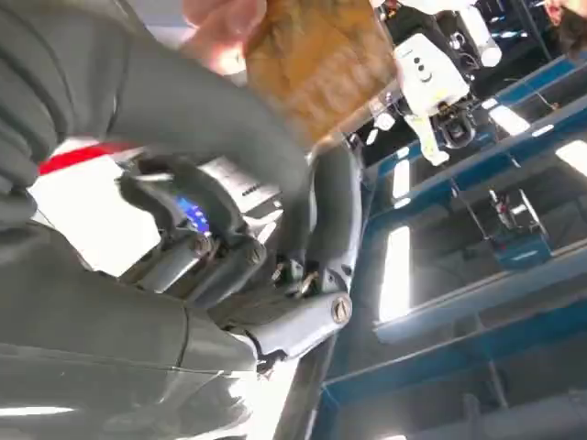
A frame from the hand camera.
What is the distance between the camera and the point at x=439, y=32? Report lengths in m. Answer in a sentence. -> From the lens, the point at x=439, y=32 is about 1.891 metres away.
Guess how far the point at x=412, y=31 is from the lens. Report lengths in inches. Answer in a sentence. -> Looking through the camera, the point at x=412, y=31 is about 73.5 inches away.
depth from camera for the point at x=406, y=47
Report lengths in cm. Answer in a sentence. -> The range from the camera to the point at x=406, y=47 is 187.2 centimetres.
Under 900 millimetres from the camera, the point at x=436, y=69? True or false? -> false
